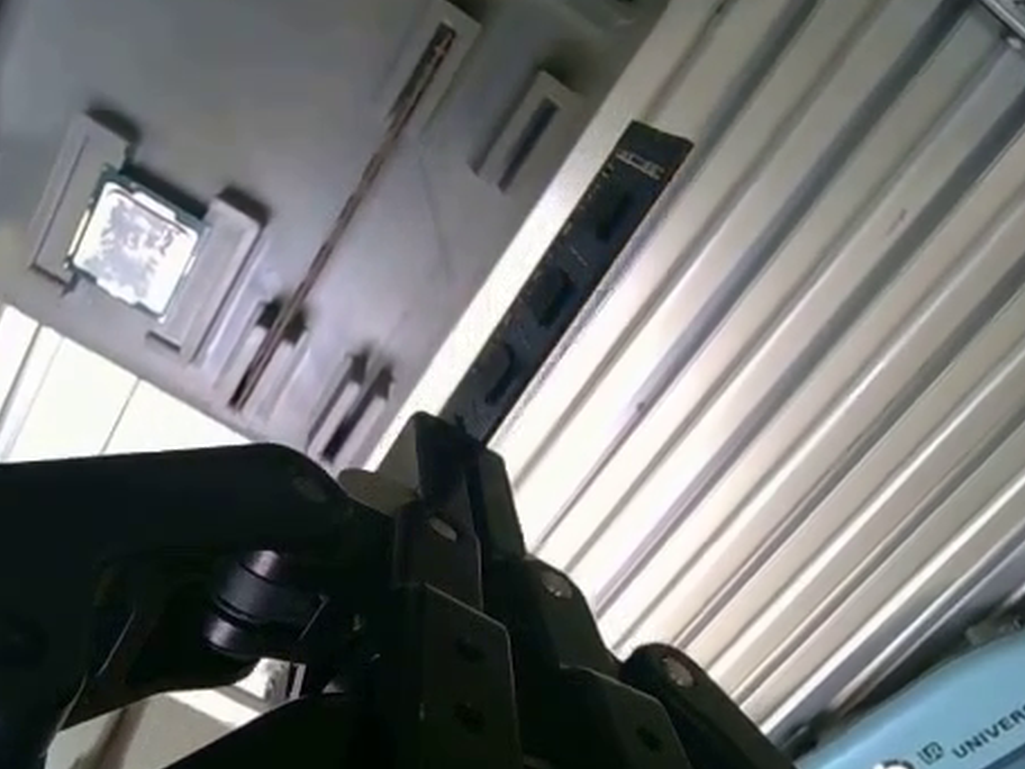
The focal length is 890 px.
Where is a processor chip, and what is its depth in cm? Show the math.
Position in the image: (138, 241)
Edge pixels: (86, 221), (187, 271)
Size in the image = √((187 − 86)² + (271 − 221)²) = 113 px
True size ≈ 3.5 cm
Depth = focal length × true size ÷ size in the image = 890 × 3.5 ÷ 113 = 27.6 cm
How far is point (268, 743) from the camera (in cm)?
8.0
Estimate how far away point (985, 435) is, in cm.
32.7
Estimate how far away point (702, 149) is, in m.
0.286
